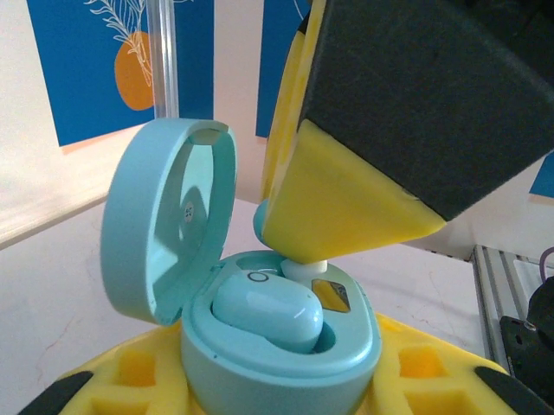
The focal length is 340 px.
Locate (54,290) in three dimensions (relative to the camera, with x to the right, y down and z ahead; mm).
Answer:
(-308, 115, 464)

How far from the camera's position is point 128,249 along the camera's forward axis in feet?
0.240

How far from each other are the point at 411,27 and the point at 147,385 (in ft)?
0.298

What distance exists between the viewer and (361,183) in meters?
0.063

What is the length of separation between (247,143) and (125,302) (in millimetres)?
727

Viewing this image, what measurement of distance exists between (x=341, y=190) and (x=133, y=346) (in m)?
0.060

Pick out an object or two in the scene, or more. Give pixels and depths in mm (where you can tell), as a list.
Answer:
- lid [164,225]
- pale blue charging case [277,359]: 65 mm

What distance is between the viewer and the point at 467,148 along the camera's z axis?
0.200ft

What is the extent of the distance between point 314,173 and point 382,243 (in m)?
0.023

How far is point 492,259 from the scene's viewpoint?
2.056ft

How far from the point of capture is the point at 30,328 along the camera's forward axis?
1.328ft

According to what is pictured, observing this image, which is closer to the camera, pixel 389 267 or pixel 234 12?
pixel 389 267

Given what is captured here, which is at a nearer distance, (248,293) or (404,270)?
(248,293)

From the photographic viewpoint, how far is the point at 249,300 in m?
0.073

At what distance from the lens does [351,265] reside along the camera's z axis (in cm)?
57.4

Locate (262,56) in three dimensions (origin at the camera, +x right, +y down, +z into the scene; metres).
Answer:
(-0.030, -0.307, 0.693)

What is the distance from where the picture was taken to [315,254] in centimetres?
8.5

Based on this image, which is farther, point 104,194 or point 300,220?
point 104,194
